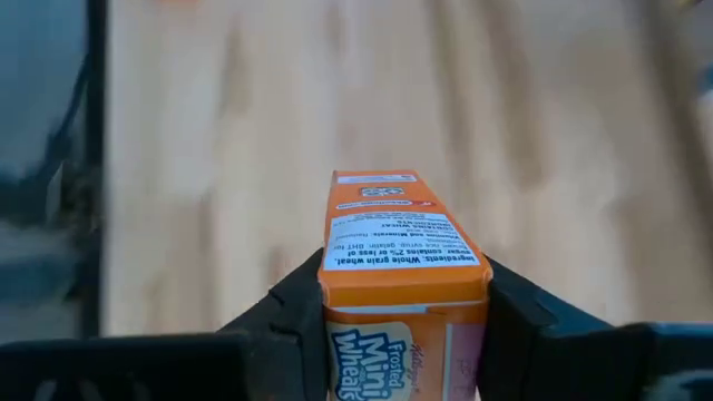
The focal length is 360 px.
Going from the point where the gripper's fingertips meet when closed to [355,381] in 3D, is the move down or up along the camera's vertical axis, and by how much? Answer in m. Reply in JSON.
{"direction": "down", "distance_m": 0.022}

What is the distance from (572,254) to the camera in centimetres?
32.0

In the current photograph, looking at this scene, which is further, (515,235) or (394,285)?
(515,235)

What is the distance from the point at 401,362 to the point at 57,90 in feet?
1.374

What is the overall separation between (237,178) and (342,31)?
176 mm

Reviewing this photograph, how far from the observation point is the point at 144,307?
0.308 meters

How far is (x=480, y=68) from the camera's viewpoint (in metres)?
0.350

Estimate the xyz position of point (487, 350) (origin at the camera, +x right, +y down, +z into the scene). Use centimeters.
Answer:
(2.9, 3.5, 8.4)

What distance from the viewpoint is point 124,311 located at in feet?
1.009

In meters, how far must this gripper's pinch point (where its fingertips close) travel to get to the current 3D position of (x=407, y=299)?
0.033

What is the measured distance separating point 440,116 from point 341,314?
0.968ft

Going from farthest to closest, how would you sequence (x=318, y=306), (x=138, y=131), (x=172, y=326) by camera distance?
1. (x=138, y=131)
2. (x=172, y=326)
3. (x=318, y=306)

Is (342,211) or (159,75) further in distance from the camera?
(159,75)

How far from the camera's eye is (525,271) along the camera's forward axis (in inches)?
12.49

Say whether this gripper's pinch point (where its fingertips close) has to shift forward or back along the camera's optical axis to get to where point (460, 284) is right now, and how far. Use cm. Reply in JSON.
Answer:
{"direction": "back", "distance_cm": 3.2}

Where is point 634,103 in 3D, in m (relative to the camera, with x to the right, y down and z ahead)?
(0.262, -0.095, 0.346)

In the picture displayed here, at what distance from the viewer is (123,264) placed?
1.031 ft

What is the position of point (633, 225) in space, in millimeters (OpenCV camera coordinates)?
(245, 23, 325)

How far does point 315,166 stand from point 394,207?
227 millimetres

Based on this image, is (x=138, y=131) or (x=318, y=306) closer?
(x=318, y=306)

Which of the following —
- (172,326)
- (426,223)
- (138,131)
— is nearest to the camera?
(426,223)

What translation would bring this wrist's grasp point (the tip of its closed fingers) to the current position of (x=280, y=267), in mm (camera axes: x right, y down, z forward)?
(-83, 40, 206)

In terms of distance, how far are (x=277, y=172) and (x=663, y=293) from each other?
36.0 centimetres

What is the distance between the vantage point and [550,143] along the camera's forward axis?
0.338 meters

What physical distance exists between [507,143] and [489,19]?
0.130 meters

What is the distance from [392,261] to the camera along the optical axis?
0.273 feet

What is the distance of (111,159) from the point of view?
33.0 centimetres
